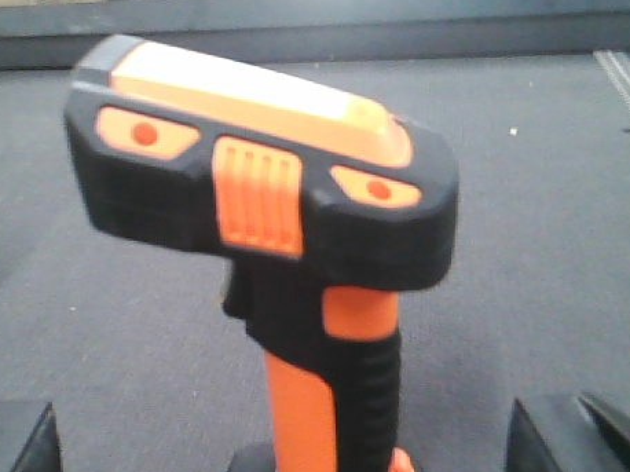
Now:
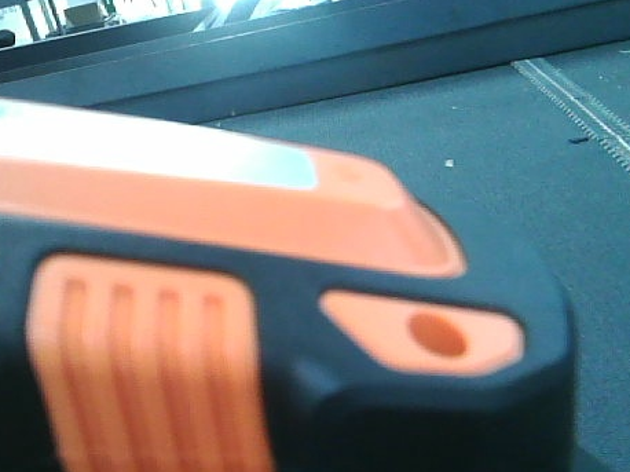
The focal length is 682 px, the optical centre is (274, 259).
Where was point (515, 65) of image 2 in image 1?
[596, 54]
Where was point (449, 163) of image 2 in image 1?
[513, 131]
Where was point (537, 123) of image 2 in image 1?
[599, 109]
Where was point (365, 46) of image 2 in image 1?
[461, 15]
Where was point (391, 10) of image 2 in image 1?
out of view
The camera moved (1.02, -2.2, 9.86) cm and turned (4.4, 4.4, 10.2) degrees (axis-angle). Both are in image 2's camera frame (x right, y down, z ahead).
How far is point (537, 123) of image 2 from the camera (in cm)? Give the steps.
Same point in image 1: (599, 109)
Lens distortion: small
Without the rotation = (599, 109) rotated by (-4.4, -4.4, -10.2) degrees = (507, 119)
Shift in x = 507 - 537 = -30 px
Pixels from centre = 507 - 274 = 233 px
Depth = (focal length * move right - pixels from centre * move ahead) / shift = (682 * 1.02 - 233 * 9.86) / (-30) = (695.64 - 2297.38) / (-30) = -1601.74 / (-30) = 53.4 cm
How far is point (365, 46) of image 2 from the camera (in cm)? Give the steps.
Same point in image 1: (461, 15)
Lens distortion: small
Without the rotation = (461, 15) rotated by (-4.4, -4.4, -10.2) degrees = (363, 52)
Shift in y = 52 - 46 = 6 px, too small to triangulate
Depth by eye ≈ 66.9 cm
